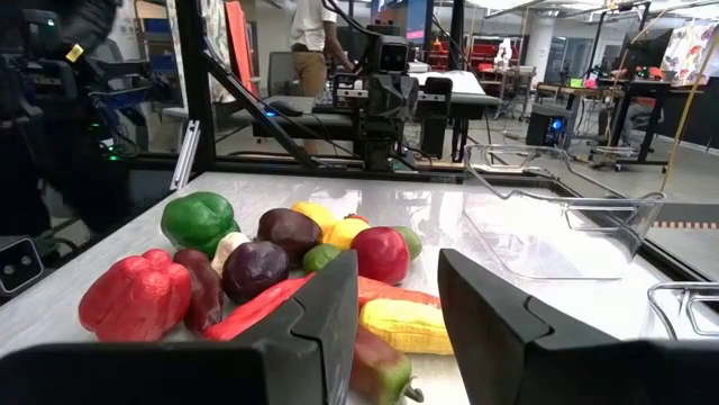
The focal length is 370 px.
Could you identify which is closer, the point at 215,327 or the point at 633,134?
the point at 215,327

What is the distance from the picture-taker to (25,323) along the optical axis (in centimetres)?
30.5

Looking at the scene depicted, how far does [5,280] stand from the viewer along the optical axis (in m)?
0.34

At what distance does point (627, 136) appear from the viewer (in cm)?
361.1

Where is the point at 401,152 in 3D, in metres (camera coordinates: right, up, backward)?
(0.081, 0.108, -0.760)

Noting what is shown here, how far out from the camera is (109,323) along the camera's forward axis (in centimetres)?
27.4

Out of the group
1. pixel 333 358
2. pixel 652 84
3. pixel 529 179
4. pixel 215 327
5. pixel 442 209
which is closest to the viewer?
pixel 333 358

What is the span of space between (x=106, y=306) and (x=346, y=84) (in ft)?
1.49

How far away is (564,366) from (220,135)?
0.83 meters

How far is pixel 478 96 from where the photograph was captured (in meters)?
1.02

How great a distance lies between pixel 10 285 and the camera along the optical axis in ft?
1.13

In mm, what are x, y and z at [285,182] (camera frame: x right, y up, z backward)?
(-138, 38, -652)

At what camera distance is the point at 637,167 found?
3.50 meters

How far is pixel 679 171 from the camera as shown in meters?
3.52

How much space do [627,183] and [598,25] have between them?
6.623 feet

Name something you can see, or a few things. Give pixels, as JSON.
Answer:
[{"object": "person", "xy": [309, 35]}]

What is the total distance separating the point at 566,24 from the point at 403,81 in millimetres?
4572

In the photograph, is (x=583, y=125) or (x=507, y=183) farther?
(x=583, y=125)
